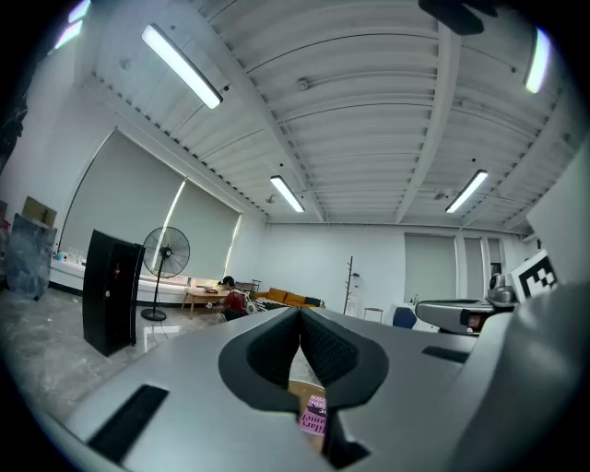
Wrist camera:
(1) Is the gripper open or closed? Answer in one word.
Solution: Closed
(2) Pick the farther one: the standing fan @ (166, 253) or the spot at (352, 240). Format: JSON
Solution: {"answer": "spot at (352, 240)"}
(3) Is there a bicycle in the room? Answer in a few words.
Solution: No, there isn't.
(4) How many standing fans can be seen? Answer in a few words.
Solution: One standing fan.
(5) What's the distance from my viewpoint to the spot at (218, 259)? Report lengths in m. No need to be exact. Format: JSON
Solution: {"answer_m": 3.2}
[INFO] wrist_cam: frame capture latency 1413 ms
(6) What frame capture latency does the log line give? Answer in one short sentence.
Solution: The frame capture latency is 1413 ms.
